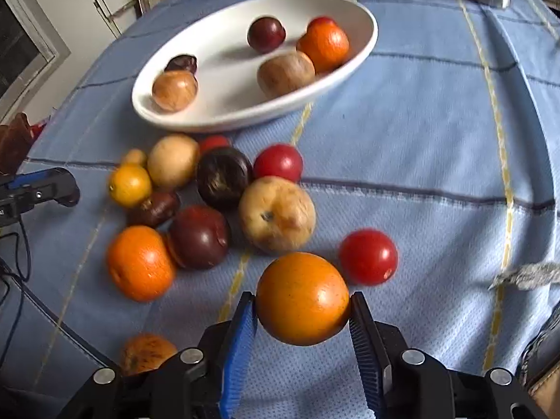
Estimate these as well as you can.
From the red tomato seen at x=368, y=256, is the white oval plate seen at x=230, y=100 down or up in the frame?
up

Relative to the white oval plate seen at x=230, y=100, is the red tomato seen at x=368, y=256 on the left or the right in the image?
right

Is the smooth orange seen at x=300, y=291 more than 0.061 m wide from edge to edge?
no

Is the width of the red tomato seen at x=368, y=256 smaller than 0.07 m?
yes

